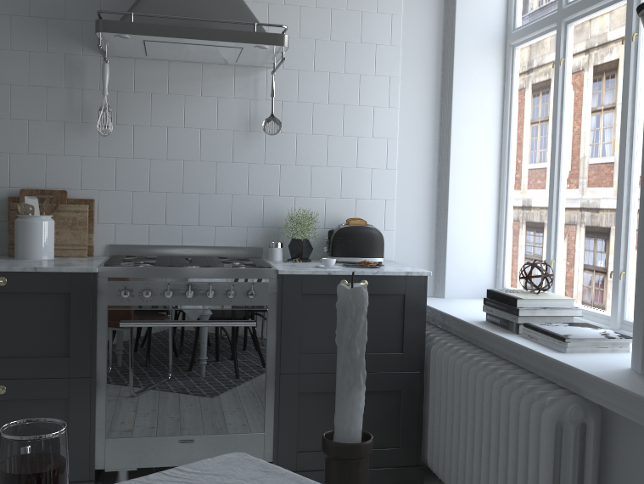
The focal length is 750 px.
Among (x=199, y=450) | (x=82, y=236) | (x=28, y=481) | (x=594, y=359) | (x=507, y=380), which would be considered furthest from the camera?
(x=82, y=236)

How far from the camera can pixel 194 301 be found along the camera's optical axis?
11.0ft

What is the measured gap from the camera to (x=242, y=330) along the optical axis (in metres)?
3.38

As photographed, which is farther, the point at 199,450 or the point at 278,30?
the point at 278,30

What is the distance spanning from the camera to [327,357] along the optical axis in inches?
136

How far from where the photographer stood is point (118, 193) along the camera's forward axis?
3.83 metres

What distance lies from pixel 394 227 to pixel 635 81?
154 cm

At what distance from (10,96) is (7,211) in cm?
56

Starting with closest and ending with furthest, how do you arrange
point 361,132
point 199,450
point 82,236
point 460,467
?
point 460,467, point 199,450, point 82,236, point 361,132

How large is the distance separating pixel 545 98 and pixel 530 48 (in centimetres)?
33

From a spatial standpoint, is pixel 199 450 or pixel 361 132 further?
pixel 361 132

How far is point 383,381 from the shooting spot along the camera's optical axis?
3.52 meters

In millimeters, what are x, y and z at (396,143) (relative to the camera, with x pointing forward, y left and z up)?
(4101, -408, 540)

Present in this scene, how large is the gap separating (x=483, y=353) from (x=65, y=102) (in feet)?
7.70

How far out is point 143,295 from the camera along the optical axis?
3279 mm

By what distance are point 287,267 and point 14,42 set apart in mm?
1726

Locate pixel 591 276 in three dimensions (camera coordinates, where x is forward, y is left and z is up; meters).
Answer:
(3.29, -1.19, -0.15)

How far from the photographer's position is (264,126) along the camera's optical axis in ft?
12.7

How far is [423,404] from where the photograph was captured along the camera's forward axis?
362 centimetres

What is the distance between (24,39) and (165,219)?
110 cm

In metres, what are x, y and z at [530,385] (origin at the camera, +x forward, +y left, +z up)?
(2.62, -0.73, -0.50)

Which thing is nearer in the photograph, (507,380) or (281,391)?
(507,380)

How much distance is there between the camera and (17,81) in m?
3.71
